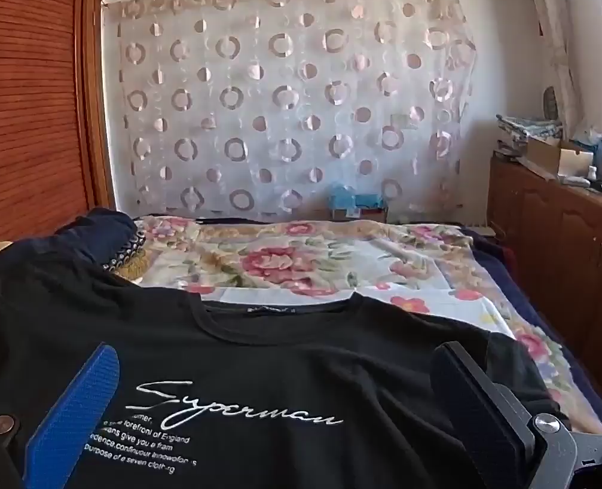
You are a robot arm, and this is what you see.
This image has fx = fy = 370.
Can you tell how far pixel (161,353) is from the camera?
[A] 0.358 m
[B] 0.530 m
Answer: A
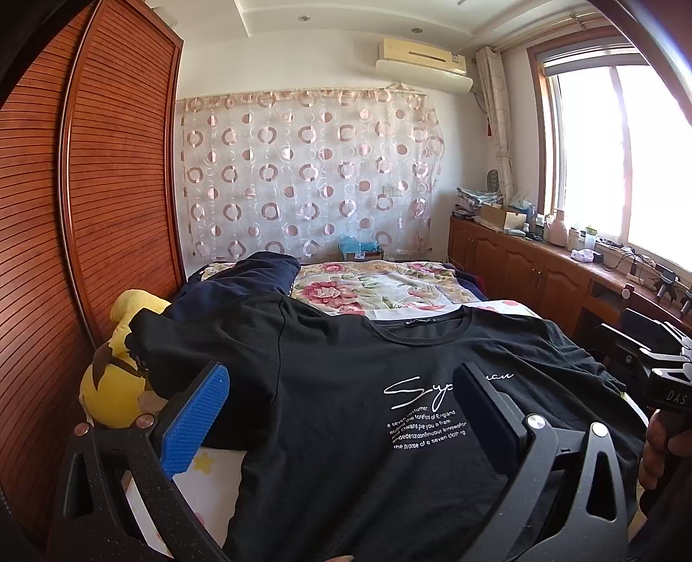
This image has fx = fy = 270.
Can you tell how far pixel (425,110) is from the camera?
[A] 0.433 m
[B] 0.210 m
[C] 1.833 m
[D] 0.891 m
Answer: C
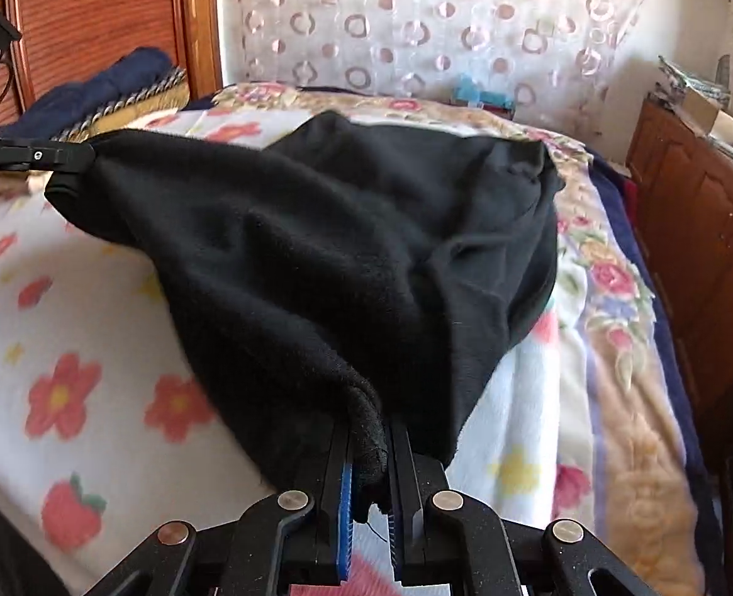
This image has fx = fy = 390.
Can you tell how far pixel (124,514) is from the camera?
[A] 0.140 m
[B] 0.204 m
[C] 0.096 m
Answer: A
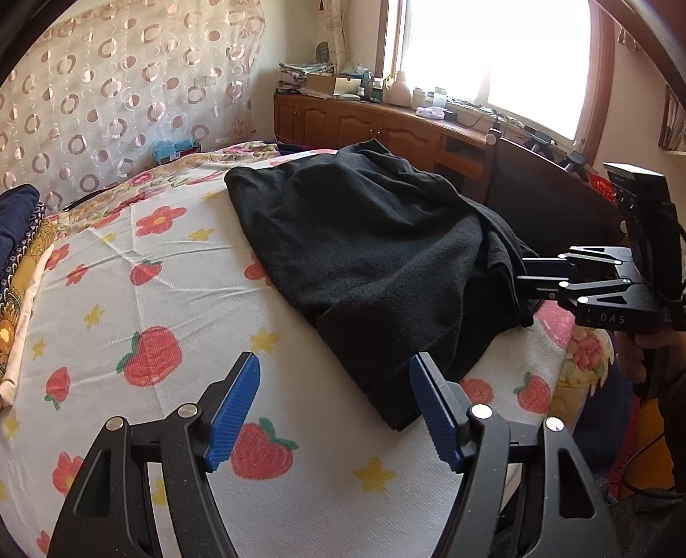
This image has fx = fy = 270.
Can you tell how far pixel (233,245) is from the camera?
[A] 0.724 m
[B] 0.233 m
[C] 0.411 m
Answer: B
